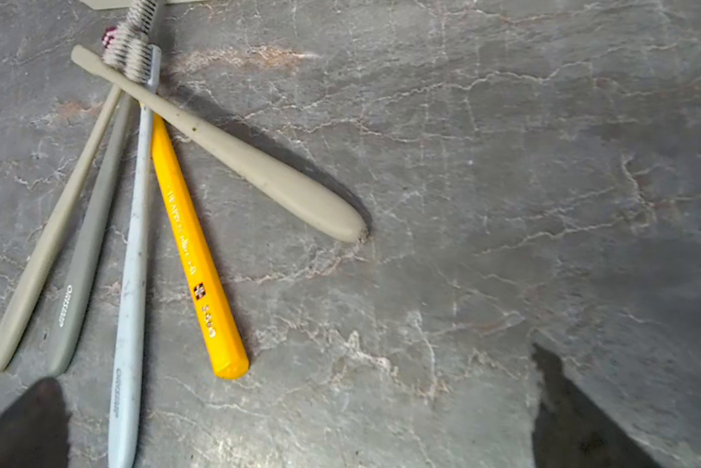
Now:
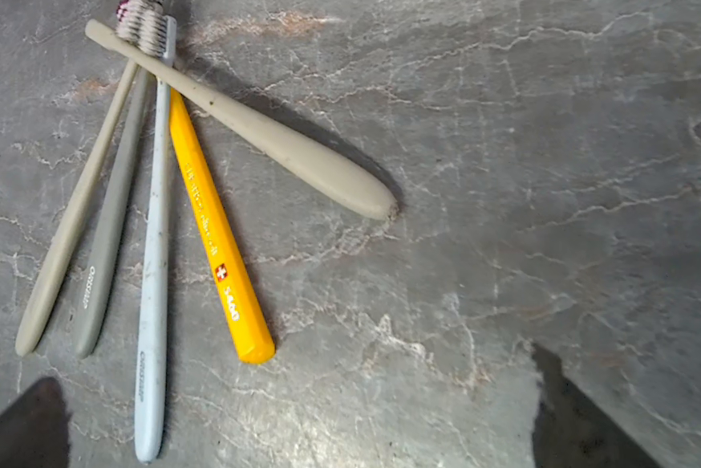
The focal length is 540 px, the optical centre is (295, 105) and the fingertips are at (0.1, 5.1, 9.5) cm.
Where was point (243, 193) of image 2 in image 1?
[222, 216]
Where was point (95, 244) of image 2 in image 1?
[72, 263]
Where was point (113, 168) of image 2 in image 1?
[93, 189]
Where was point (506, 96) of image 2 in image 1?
[466, 132]
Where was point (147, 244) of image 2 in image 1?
[126, 264]
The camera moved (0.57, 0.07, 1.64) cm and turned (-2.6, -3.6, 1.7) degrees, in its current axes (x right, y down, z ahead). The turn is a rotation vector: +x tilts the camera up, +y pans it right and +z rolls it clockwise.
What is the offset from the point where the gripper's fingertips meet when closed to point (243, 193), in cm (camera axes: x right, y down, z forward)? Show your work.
Match in image 1: (222, 216)
Lens distortion: small, but non-square pixels can throw off triangulation
Estimated depth ~ 23.5 cm
Right of the camera ~ -2.3 cm
Down from the camera ~ 3.6 cm
From the fingertips = (right, down, depth) - fingertips = (-2.3, 3.6, 23.5) - (0.1, 5.1, 9.5) = (-2.4, -1.5, 14.0) cm
Is that point where the fingertips would close? no
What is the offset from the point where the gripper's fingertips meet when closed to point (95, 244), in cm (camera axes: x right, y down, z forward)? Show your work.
Match in image 1: (72, 263)
Lens distortion: small
With the camera's turn undone = (72, 263) rotated by (2.6, 3.6, -1.7) degrees = (117, 239)
Shift in x = 117 - 95 = 22 px
Pixels from centre = 117 - 295 = -178 px
Depth = (focal length * move right - pixels from centre * move ahead) / shift = (540 * 0.57 - (-178) * 1.64) / 22 = (307.8 - (-291.92)) / 22 = 599.72 / 22 = 27.3 cm
Right of the camera ~ -10.2 cm
Down from the camera ~ 6.6 cm
From the fingertips = (right, down, depth) - fingertips = (-10.2, 6.6, 27.3) - (0.1, 5.1, 9.5) = (-10.3, 1.5, 17.8) cm
Is that point where the fingertips would close? no
